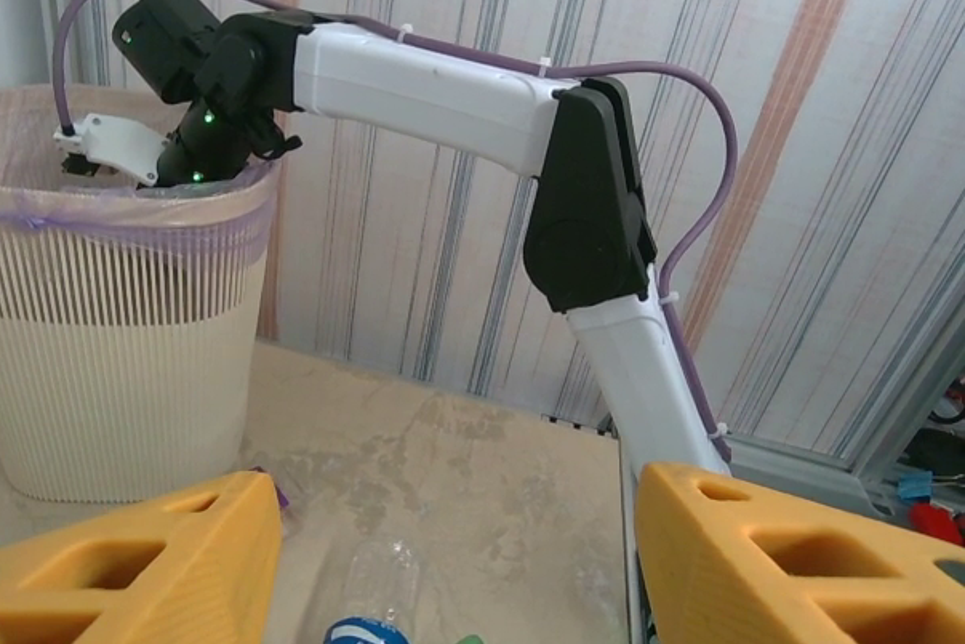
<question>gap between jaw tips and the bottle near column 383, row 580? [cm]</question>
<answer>approx. 41.8 cm</answer>
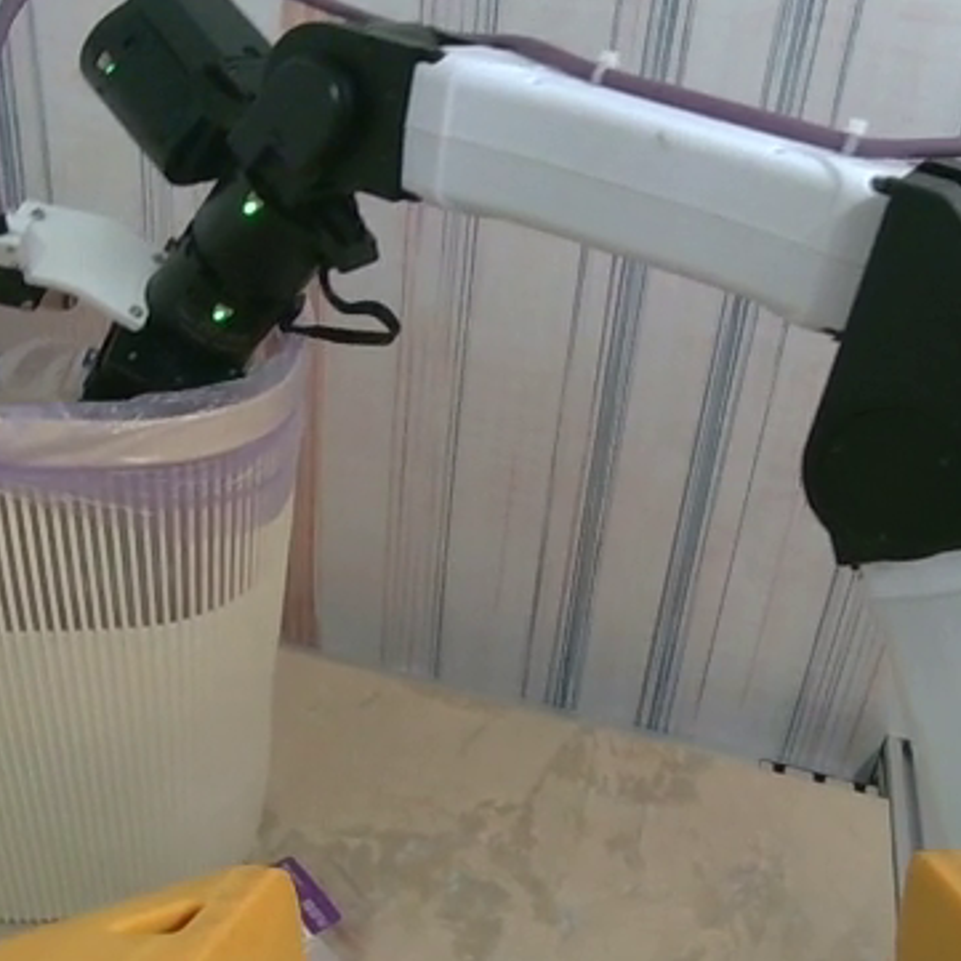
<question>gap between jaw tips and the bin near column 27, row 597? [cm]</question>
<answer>approx. 40.8 cm</answer>
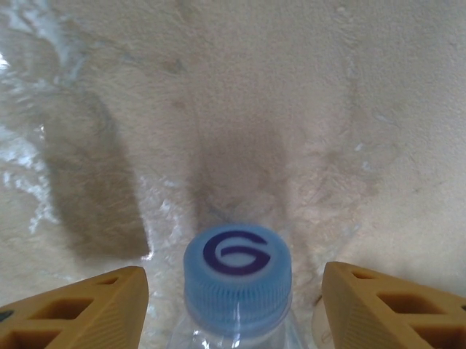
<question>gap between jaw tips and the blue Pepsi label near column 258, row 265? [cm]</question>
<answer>approx. 2.0 cm</answer>
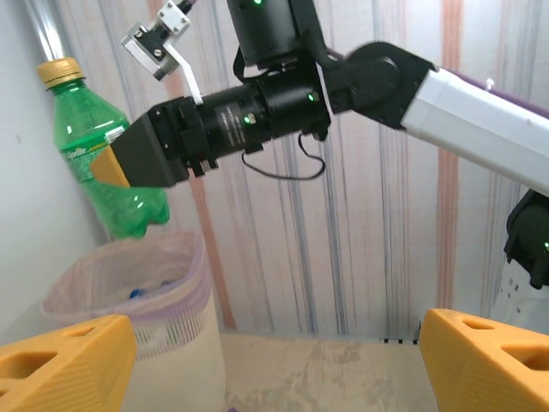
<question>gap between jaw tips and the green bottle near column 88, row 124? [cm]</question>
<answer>approx. 25.4 cm</answer>
